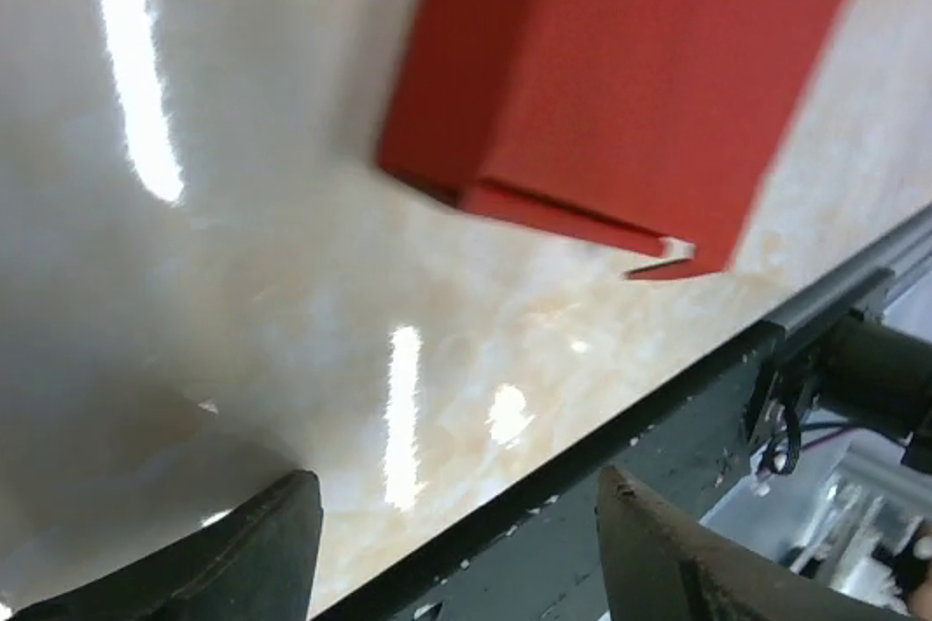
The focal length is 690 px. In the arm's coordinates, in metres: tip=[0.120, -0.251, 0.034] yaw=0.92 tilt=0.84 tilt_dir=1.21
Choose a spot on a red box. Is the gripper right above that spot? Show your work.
Red box: pixel (604, 109)
Going straight down, the gripper lands at: (378, 434)
Gap right in the image ≈ 0.033 m
Gap up in the image ≈ 0.073 m
Image right, in the arm's axes = (cos(yaw), sin(yaw)) = (cos(0.92), sin(0.92)) = (0.606, 0.796)
Image up, in the arm's axes = (-sin(yaw), cos(yaw)) = (-0.796, 0.606)
Move = gap right · image right + gap up · image up = 0.033 · (0.606, 0.796) + 0.073 · (-0.796, 0.606) = (-0.038, 0.071) m
New position = tip + move = (0.120, -0.251) + (-0.038, 0.071) = (0.082, -0.180) m
Distance to move = √((-0.038)² + 0.071²) = 0.081 m
Lined up (within 0.02 m)? 0.081 ≥ 0.02, so no
